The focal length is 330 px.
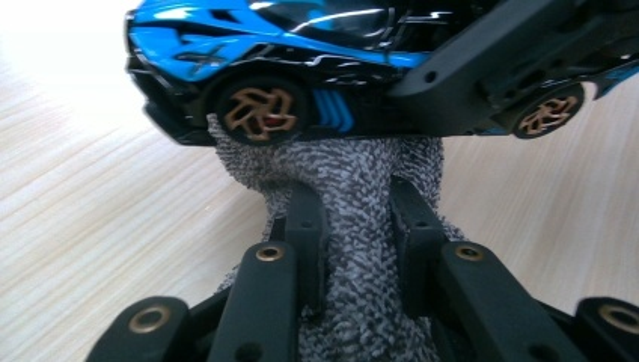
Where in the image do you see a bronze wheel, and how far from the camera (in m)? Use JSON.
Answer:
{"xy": [261, 113], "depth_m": 0.078}

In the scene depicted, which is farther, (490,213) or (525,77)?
(490,213)

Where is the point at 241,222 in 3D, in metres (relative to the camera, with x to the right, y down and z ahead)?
(-0.042, 0.022, 0.174)

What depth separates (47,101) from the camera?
0.206 m

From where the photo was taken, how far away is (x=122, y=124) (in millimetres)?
202

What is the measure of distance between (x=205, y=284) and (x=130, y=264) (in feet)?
0.124

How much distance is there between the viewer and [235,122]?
0.079m

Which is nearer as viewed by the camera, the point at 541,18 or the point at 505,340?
the point at 505,340

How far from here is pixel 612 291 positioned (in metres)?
0.173

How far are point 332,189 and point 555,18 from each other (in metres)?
0.058

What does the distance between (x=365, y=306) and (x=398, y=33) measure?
0.070m

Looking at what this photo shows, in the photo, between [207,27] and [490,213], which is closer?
[207,27]

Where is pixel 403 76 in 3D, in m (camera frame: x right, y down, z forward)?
(0.020, -0.026, 0.079)

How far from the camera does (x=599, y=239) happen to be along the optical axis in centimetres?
19.1

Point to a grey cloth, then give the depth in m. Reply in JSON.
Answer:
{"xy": [354, 181], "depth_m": 0.075}

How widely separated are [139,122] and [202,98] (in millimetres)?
157

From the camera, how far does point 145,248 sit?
0.530 feet

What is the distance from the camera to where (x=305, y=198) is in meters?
0.078

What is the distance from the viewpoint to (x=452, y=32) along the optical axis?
93 mm
